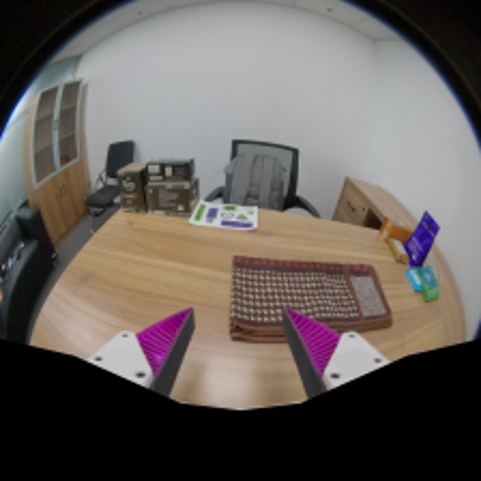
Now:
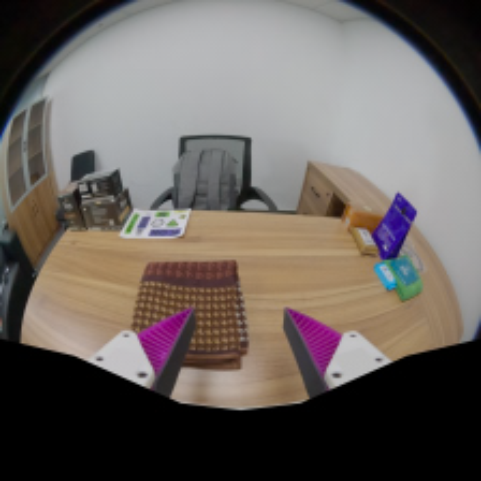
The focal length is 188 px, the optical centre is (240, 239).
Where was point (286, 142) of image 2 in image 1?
[325, 156]
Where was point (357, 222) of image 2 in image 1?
[393, 233]
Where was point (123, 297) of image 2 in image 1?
[203, 279]
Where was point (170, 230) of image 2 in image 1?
[241, 223]
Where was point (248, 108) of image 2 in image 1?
[292, 120]
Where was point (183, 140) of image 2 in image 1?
[235, 144]
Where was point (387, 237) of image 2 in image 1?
[416, 248]
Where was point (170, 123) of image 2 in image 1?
[217, 125]
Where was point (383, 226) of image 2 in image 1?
[412, 239]
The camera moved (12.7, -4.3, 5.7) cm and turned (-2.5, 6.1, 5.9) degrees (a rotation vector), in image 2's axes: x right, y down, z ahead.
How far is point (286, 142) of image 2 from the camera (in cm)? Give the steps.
In image 1: (325, 156)
Lens distortion: too large to triangulate
Estimated depth ≈ 141.8 cm
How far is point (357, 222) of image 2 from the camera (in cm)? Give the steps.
In image 1: (393, 233)
Lens distortion: too large to triangulate
Estimated depth ≈ 52.8 cm
